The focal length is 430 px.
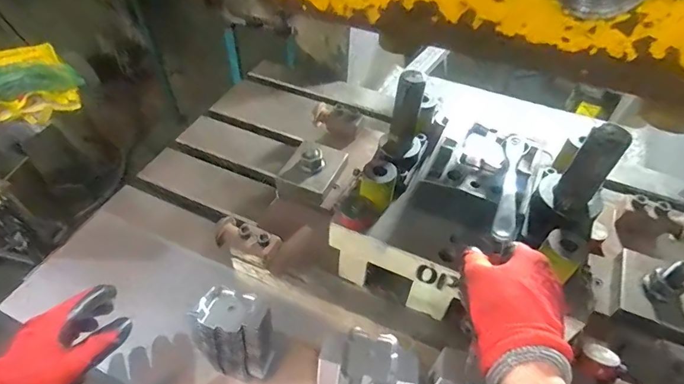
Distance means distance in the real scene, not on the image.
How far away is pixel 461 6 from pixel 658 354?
56.1 cm

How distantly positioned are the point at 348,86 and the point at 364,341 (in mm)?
677

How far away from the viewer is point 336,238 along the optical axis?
0.529 meters

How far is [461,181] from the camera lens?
0.495m

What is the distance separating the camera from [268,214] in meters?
0.673

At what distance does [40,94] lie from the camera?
4.568 feet

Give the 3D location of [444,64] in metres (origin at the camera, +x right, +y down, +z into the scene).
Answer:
(0.337, -0.423, 1.476)

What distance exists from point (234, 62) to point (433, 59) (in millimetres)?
673

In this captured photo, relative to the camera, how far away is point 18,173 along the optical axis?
1.359 meters

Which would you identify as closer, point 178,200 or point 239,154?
point 178,200

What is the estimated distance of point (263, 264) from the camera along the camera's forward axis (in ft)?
1.860

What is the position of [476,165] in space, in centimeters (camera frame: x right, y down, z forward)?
(15.6, -3.0, 51.2)

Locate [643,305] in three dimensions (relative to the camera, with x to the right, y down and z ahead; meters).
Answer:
(0.362, 0.138, 0.529)

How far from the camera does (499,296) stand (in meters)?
0.318

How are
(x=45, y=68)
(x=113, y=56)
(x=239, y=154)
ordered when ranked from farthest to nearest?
1. (x=113, y=56)
2. (x=45, y=68)
3. (x=239, y=154)

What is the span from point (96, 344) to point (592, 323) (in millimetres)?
593

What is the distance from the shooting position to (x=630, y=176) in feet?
2.680

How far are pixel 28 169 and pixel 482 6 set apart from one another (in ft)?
5.403

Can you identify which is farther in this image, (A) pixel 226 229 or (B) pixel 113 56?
(B) pixel 113 56

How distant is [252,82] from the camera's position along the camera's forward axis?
910 mm

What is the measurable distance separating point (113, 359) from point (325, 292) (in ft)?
0.923

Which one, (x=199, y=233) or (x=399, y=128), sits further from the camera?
(x=199, y=233)

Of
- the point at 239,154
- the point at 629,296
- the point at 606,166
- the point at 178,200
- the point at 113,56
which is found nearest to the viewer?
the point at 606,166
